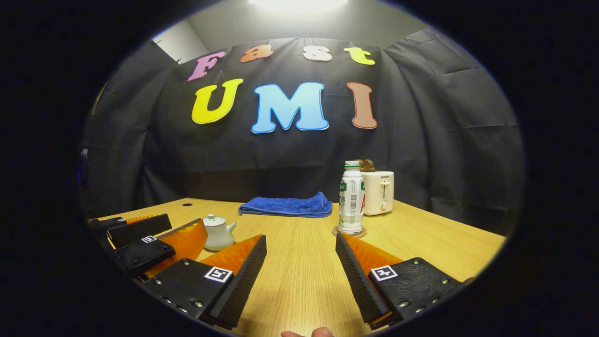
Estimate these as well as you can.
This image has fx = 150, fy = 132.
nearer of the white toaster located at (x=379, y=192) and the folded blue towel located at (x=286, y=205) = white toaster
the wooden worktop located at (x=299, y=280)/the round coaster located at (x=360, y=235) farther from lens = round coaster
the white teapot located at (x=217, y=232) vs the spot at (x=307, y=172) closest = white teapot located at (x=217, y=232)
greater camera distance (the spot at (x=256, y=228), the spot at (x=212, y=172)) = spot at (x=212, y=172)
